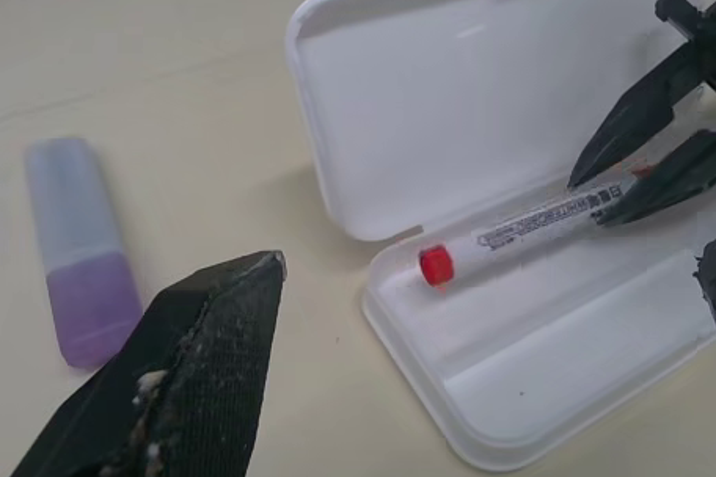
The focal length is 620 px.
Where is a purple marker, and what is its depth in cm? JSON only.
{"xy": [91, 286], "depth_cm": 20.9}
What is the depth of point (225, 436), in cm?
7.4
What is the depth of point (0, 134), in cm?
28.1
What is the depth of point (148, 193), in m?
0.259
